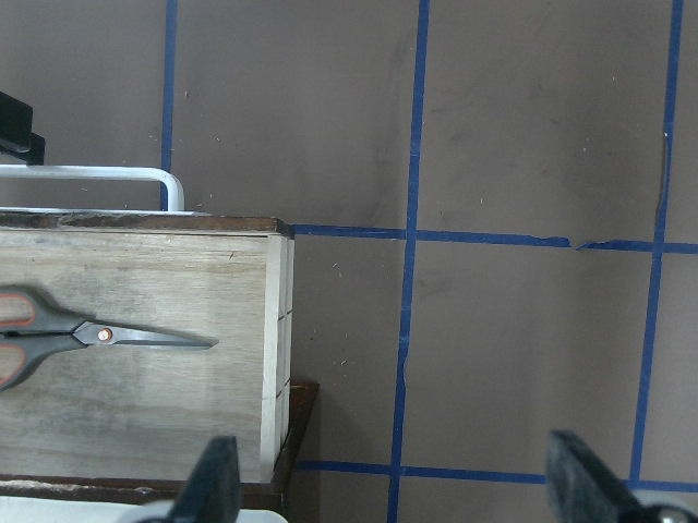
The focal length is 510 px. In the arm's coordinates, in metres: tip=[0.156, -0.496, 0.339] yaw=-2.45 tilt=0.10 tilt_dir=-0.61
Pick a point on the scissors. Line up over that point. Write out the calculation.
Scissors: pixel (37, 329)
Where the gripper would land: (376, 319)
Offset right in the image ≈ -0.256 m
Offset up in the image ≈ 0.014 m
Image right, in the arm's axes = (cos(yaw), sin(yaw)) = (cos(-2.45), sin(-2.45)) = (-0.770, -0.638)
Image up, in the arm's axes = (-sin(yaw), cos(yaw)) = (0.638, -0.770)
Move = offset right * image right + offset up * image up = -0.256 * (-0.770, -0.638) + 0.014 * (0.638, -0.770) = (0.206, 0.153) m
Target = tip + move = (0.156, -0.496) + (0.206, 0.153) = (0.362, -0.343) m
Distance to move = sqrt(0.206^2 + 0.153^2) = 0.257 m
Lined up before moving (within 0.02 m)? 0.257 >= 0.02, so no
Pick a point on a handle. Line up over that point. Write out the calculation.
Handle: pixel (61, 174)
Where the gripper would land: (376, 319)
Offset right in the image ≈ -0.228 m
Offset up in the image ≈ 0.128 m
Image right, in the arm's axes = (cos(yaw), sin(yaw)) = (cos(-2.45), sin(-2.45)) = (-0.770, -0.638)
Image up, in the arm's axes = (-sin(yaw), cos(yaw)) = (0.638, -0.770)
Move = offset right * image right + offset up * image up = -0.228 * (-0.770, -0.638) + 0.128 * (0.638, -0.770) = (0.257, 0.047) m
Target = tip + move = (0.156, -0.496) + (0.257, 0.047) = (0.413, -0.449) m
Distance to move = sqrt(0.257^2 + 0.047^2) = 0.261 m
Lined up before moving (within 0.02 m)? 0.261 >= 0.02, so no
